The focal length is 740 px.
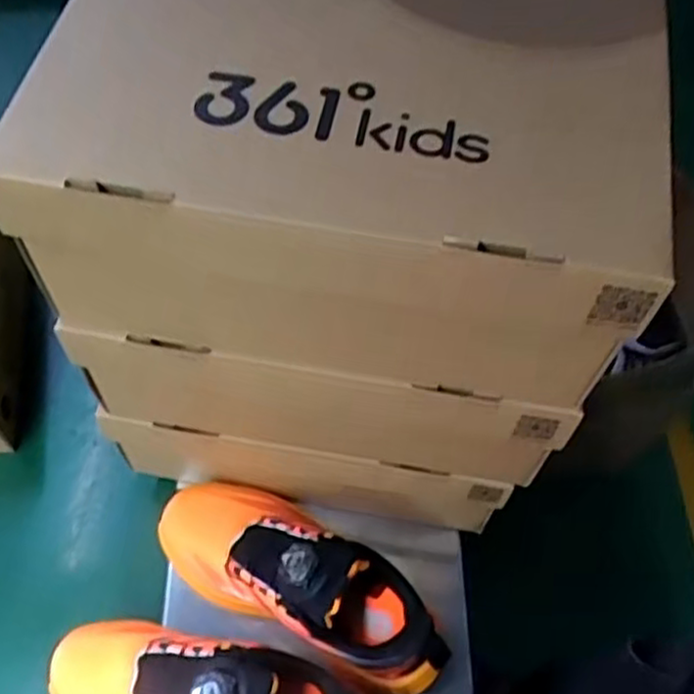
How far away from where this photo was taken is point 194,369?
42.9cm

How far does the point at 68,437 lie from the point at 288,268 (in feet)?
1.36

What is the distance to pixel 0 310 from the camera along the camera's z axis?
1.975 ft

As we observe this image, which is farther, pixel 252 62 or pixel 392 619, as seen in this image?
pixel 252 62

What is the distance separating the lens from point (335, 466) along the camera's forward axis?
0.52 meters

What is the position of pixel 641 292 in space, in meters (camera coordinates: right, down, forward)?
(0.118, -0.021, 0.308)

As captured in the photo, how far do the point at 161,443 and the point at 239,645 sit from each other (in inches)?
6.08

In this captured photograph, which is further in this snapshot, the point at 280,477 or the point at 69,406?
the point at 69,406

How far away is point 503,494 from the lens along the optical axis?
1.664 ft

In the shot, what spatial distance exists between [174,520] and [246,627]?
10.2 cm

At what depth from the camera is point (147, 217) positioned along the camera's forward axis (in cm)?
32.4

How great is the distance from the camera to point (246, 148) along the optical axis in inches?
13.67

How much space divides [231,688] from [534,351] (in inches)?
10.39

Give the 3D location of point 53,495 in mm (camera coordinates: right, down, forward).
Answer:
(-263, 133, 638)

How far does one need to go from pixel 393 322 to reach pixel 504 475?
183mm

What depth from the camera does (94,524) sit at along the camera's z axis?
0.62 metres

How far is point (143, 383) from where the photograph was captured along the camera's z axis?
45.5 centimetres

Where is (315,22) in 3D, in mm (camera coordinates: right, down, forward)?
(-20, -198, 469)

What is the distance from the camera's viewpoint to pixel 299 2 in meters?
0.46

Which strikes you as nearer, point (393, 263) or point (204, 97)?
point (393, 263)

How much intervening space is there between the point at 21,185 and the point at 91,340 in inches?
4.73

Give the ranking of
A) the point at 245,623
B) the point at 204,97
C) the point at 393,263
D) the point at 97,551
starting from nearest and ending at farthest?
1. the point at 393,263
2. the point at 204,97
3. the point at 245,623
4. the point at 97,551

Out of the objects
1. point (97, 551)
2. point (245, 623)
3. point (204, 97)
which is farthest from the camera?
point (97, 551)
